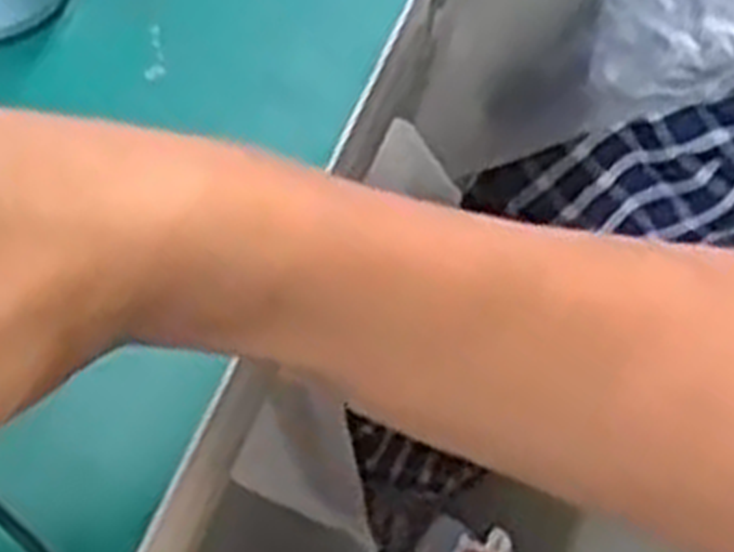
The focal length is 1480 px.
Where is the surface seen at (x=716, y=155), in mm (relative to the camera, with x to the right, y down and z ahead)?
(209, -72, 878)

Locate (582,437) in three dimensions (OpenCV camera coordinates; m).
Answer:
(0.046, 0.035, 0.319)

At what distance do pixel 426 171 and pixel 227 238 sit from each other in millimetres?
434

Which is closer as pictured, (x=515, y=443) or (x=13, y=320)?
(x=13, y=320)

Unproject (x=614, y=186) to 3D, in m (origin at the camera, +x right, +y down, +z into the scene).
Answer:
(0.154, -0.056, 0.916)

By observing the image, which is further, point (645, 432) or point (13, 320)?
point (645, 432)

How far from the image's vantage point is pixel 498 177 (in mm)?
918

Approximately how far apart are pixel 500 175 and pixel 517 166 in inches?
0.50

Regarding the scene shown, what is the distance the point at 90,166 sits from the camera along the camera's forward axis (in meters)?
0.267

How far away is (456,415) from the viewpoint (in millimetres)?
314

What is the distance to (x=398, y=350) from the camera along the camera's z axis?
0.977ft

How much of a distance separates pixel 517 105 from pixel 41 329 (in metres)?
0.683

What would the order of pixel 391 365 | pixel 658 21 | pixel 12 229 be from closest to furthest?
pixel 12 229 → pixel 391 365 → pixel 658 21

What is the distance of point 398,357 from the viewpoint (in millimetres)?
300

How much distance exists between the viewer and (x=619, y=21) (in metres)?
0.825

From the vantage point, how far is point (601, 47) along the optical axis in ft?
2.734

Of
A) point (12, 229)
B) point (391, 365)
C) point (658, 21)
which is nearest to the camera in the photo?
point (12, 229)

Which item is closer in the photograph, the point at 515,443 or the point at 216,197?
the point at 216,197

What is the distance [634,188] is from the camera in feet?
3.005

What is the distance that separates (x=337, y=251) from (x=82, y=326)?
0.167 feet

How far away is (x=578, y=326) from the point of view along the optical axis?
0.304m

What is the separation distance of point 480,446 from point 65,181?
0.114 metres

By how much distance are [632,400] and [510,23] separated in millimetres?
600
